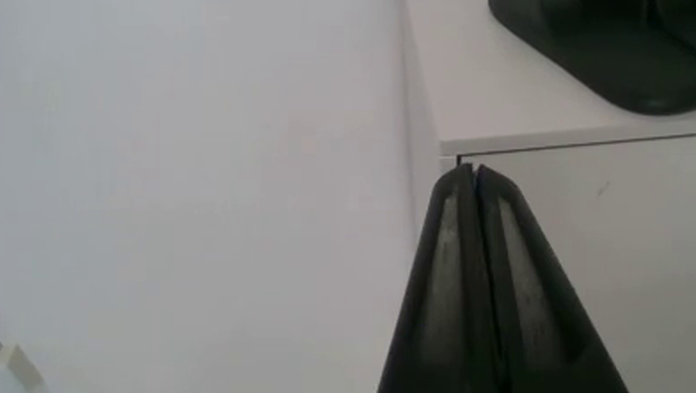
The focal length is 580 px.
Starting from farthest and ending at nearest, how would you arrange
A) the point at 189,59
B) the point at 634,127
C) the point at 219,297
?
1. the point at 219,297
2. the point at 189,59
3. the point at 634,127

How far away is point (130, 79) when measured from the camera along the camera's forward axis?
2.061 ft

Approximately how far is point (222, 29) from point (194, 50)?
3.8cm

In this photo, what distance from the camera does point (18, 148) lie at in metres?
0.673

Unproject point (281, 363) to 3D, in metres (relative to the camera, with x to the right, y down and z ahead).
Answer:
(-0.100, 0.256, 0.901)

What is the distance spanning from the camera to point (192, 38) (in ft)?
1.980

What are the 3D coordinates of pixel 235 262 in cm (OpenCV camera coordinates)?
(-14.4, 8.6, 77.6)

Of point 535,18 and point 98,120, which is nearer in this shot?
point 535,18

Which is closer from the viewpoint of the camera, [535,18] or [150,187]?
[535,18]

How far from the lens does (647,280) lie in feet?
1.283

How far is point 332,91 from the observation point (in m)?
0.635

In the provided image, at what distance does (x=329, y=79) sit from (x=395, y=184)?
155 millimetres

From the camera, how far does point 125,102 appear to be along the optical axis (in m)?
0.642

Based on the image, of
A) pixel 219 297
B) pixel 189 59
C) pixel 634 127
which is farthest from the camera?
pixel 219 297

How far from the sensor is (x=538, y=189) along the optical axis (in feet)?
1.087

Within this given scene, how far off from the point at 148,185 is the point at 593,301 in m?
0.514

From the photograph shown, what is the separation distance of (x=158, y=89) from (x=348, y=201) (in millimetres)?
244

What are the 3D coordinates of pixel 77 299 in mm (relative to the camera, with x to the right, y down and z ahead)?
(-352, 136, 807)

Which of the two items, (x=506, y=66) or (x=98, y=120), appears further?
(x=98, y=120)

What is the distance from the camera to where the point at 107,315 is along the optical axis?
0.827 m

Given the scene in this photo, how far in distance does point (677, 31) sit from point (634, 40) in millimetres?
34

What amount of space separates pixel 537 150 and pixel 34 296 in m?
0.721

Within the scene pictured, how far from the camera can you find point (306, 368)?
2.995ft
